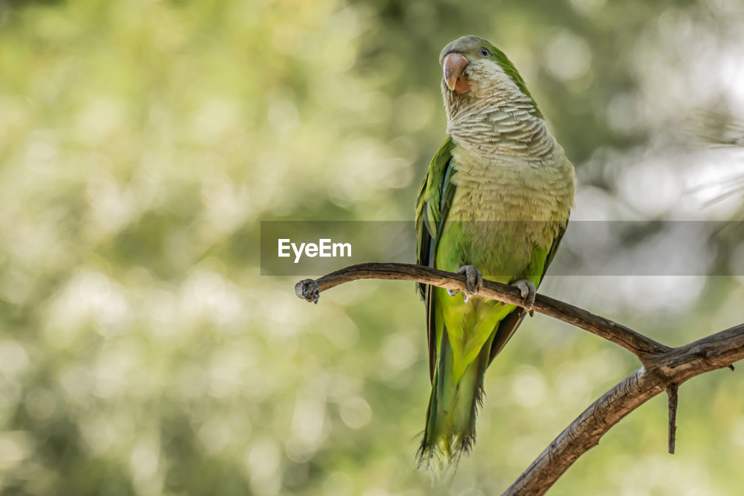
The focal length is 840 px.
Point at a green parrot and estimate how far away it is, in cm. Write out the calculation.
Position in the image: (484, 229)
Opposite edges: (454, 459), (505, 56)
Apparent size = √((505 - 454)² + (459 - 56)²) = 406 px
Actual size ≈ 28.3 cm
Depth = focal length · actual size / apparent size = 840 · 28.3 / 406 = 58.6 cm
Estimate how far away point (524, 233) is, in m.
0.580
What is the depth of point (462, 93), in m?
0.612
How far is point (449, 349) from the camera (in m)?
0.634
